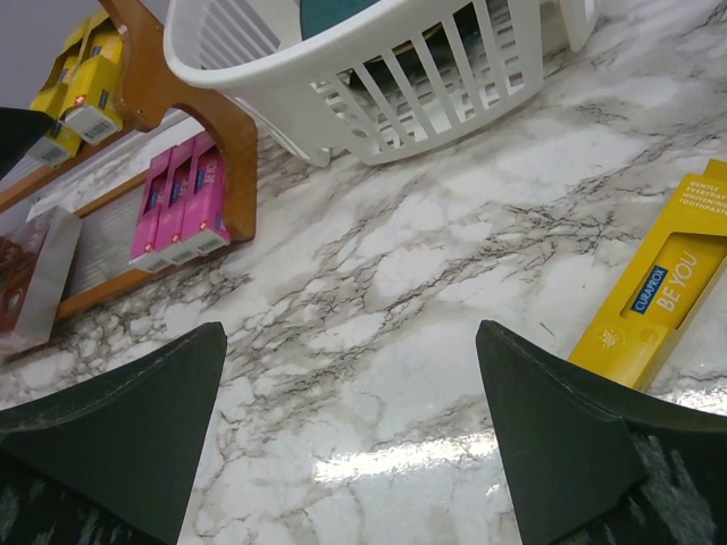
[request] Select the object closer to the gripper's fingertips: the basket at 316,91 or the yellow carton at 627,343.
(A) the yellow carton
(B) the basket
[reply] A
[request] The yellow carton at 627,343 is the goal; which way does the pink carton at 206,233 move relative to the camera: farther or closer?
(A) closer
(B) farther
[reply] A
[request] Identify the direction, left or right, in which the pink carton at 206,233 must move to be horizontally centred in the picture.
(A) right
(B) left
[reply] A
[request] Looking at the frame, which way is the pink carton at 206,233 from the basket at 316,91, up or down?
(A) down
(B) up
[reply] A
